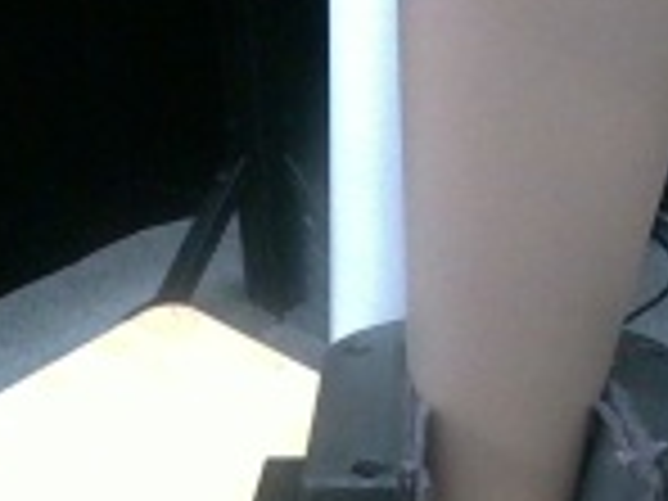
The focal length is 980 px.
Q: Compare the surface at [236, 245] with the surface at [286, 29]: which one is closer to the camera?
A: The surface at [286, 29]
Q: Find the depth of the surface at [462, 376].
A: Approximately 0.08 metres
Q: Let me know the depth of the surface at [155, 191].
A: Approximately 1.69 metres
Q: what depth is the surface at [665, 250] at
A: Approximately 1.83 metres
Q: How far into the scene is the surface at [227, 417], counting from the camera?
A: Approximately 0.58 metres
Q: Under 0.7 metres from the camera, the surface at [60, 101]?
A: Nope
